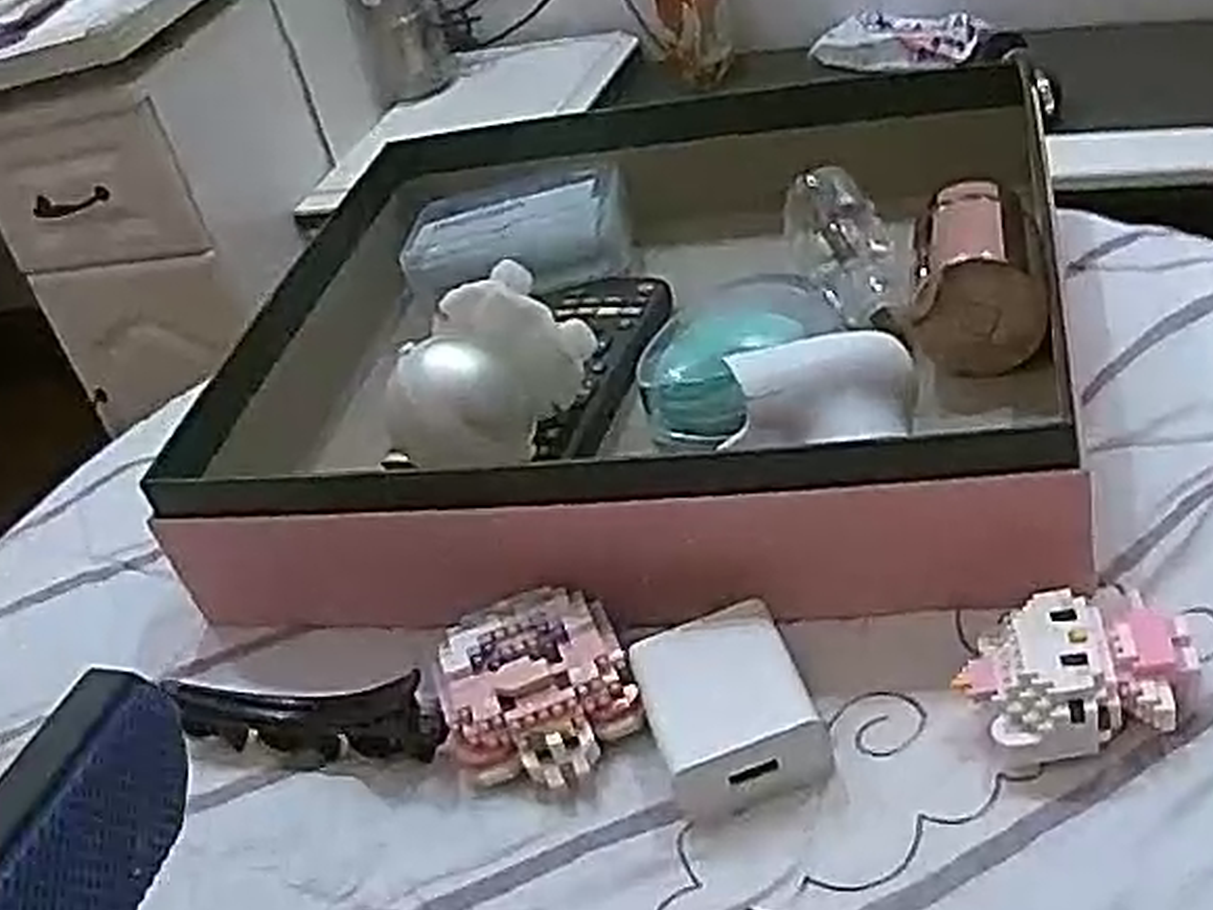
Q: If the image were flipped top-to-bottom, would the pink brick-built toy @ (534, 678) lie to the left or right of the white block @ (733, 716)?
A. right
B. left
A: B. left
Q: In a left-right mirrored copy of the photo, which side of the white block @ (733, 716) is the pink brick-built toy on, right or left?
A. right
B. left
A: A. right
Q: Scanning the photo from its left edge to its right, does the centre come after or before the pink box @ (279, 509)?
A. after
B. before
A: A. after
